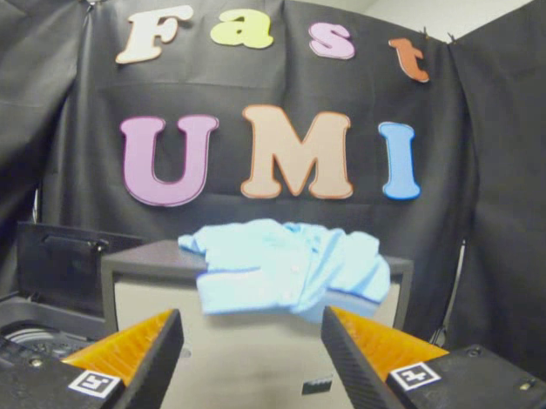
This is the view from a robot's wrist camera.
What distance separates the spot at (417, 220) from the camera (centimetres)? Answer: roughly 83.0 centimetres
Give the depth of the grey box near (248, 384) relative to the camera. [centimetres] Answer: roughly 25.4 centimetres
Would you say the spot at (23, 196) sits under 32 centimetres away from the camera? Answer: no
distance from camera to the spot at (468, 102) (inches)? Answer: roughly 36.3 inches
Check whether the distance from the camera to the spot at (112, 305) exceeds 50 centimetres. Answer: no
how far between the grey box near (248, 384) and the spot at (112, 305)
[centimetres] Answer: roughly 17.5 centimetres
